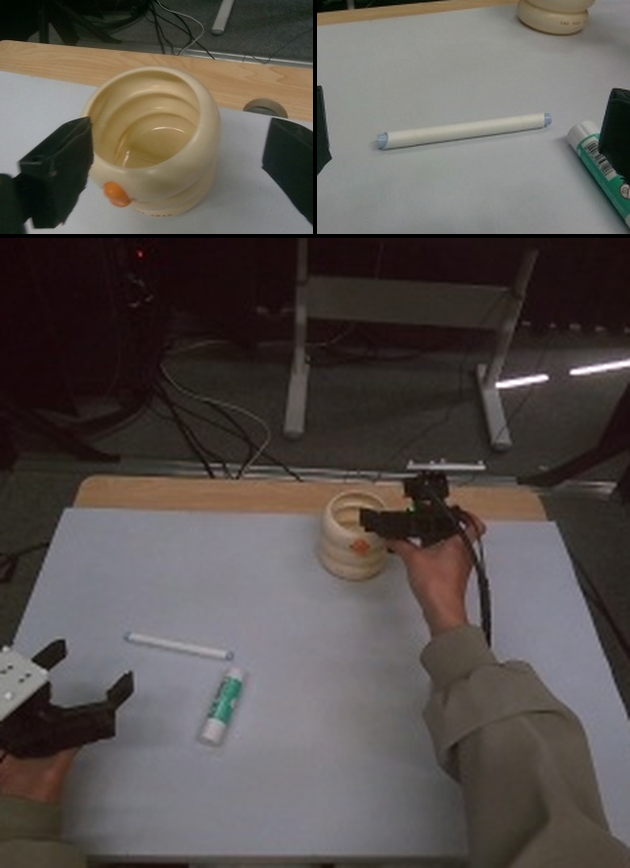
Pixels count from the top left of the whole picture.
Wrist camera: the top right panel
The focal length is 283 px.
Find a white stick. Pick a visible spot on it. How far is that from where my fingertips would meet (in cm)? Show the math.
Where the fingertips would meet: at (460, 106), depth ~ 11.4 cm
White stick: at (463, 129), depth ~ 23.0 cm
Ahead = object depth - fingertip depth = 23.0 - 11.4 = 11.6 cm
Right of the fingertips ~ 1.2 cm
Down from the fingertips ~ 2.7 cm
Total distance = sqrt(ahead**2 + right**2 + down**2) = sqrt(11.6**2 + 1.2**2 + 2.7**2) = 12.0 cm
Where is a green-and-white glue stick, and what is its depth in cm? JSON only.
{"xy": [611, 182], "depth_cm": 18.6}
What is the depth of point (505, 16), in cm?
45.4
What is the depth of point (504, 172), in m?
0.207
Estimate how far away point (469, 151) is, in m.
0.221
